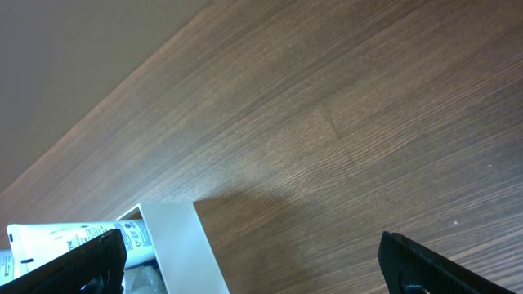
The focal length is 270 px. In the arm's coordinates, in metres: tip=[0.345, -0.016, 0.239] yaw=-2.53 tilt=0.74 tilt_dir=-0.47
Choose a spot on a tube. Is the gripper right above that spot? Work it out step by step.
Tube: at (41, 241)
Spot straight below the gripper: (341, 215)
Gap right in the image ≈ -0.239 m
Gap up in the image ≈ -0.023 m
Image right, in the arm's axes = (cos(yaw), sin(yaw)) = (cos(-2.53), sin(-2.53)) = (-0.819, -0.574)
Image up, in the arm's axes = (-sin(yaw), cos(yaw)) = (0.574, -0.819)
Move = gap right * image right + gap up * image up = -0.239 * (-0.819, -0.574) + (-0.023) * (0.574, -0.819) = (0.183, 0.156) m
New position = tip + move = (0.345, -0.016) + (0.183, 0.156) = (0.528, 0.140) m
Distance to move = sqrt(0.183^2 + 0.156^2) = 0.240 m
Lined up (within 0.02 m)? 0.240 >= 0.02, so no
